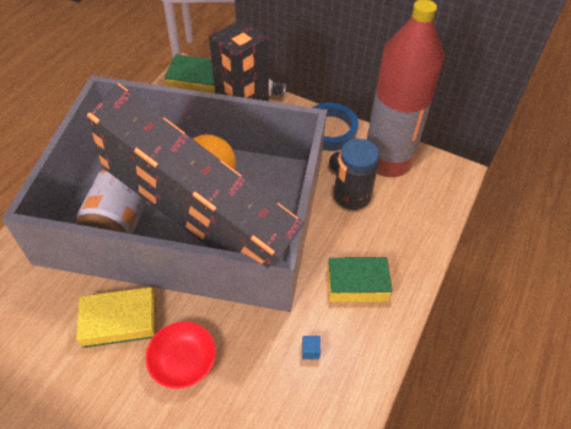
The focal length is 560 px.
The camera is separated from the jar near column 111, row 205 by thirty-two inches.
From where the picture was taken, the bottle near column 405, row 90 is about thirty-two inches away.
The z-distance from the camera to the cube near column 311, row 347 is thirty inches.
The sponge near column 116, row 317 appears at a camera distance of thirty-one inches.
Weighing the spot at column 319, row 138 against the spot at column 254, row 157 for camera distance, the nearer is the spot at column 319, row 138.
Along the camera's viewing axis, the spot at column 38, row 199 is thirty-two inches out.
